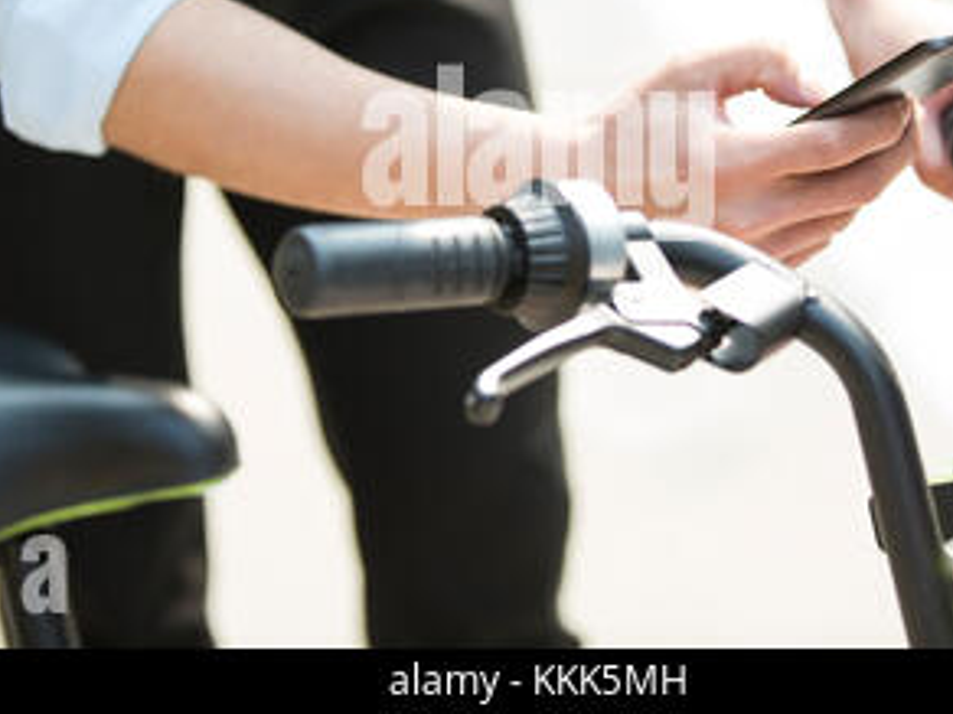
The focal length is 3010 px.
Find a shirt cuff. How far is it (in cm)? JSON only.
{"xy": [86, 34], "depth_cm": 158.9}
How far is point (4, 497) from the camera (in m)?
1.552
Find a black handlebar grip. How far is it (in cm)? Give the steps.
Position in the image: (393, 265)
Opposite edges: (275, 275), (517, 259)
Apparent size = √((517 - 275)² + (275 - 259)²) = 243 px
True size ≈ 9.7 cm
Distance from the camera = focal length · true size / apparent size = 3010 · 9.7 / 243 = 120.2 cm
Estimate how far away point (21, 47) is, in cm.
161.1
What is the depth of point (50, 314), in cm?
192.2
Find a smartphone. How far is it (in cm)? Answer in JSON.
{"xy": [928, 66], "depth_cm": 137.4}
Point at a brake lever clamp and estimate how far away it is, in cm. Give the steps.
Position in the image: (654, 324)
Opposite edges: (468, 392), (804, 288)
Apparent size = √((804 - 468)² + (392 - 288)²) = 352 px
True size ≈ 14.5 cm
Distance from the camera = focal length · true size / apparent size = 3010 · 14.5 / 352 = 124.0 cm
